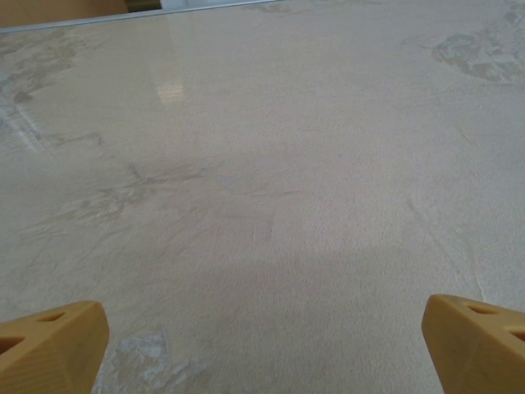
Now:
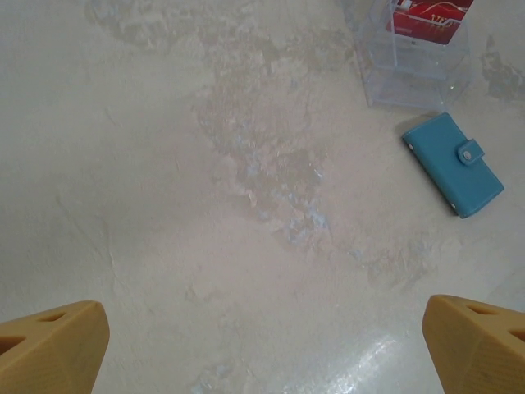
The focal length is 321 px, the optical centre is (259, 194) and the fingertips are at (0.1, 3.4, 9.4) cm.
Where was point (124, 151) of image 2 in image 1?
[485, 170]
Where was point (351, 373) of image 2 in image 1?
out of view
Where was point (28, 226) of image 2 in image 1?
[377, 222]
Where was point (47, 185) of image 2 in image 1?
[398, 187]
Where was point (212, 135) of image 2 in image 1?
out of view
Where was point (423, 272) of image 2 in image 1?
out of view
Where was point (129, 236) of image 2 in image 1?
[503, 269]
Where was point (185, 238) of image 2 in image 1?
out of view
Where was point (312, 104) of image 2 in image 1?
out of view
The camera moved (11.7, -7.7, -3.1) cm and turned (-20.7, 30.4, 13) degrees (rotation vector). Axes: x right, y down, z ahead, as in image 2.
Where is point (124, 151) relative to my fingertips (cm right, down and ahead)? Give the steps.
Match in image 1: (485, 170)
Lens distortion: small
Corrected for the turn = (485, 170) rotated by (20.7, -30.4, -13) degrees = (274, 30)
Disparity in x = 274 - 124 = 150 px
Pixels from centre = 274 - 259 = 15 px
Depth = (focal length * move right - pixels from centre * move ahead) / disparity = (321 * 11.7 - 15 * (-3.1)) / 150 = (3755.7 - (-46.5)) / 150 = 3802.2 / 150 = 25.3 cm
Right of the camera ~ -10.8 cm
Down from the camera ~ -3.5 cm
Offset = (right, down, depth) - fingertips = (-10.8, -3.5, 25.3) - (0.1, 3.4, 9.4) = (-10.9, -6.9, 15.9) cm
Between the fingers? no
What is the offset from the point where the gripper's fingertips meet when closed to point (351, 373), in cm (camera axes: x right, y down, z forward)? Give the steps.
Match in image 1: out of view, so can't triangulate
Depth by eye ~ 24.7 cm
Right of the camera ~ 7.2 cm
Down from the camera ~ 13.9 cm
Offset = (right, down, depth) - fingertips = (7.2, 13.9, 24.7) - (0.1, 3.4, 9.4) = (7.1, 10.5, 15.3) cm
Between the fingers? no
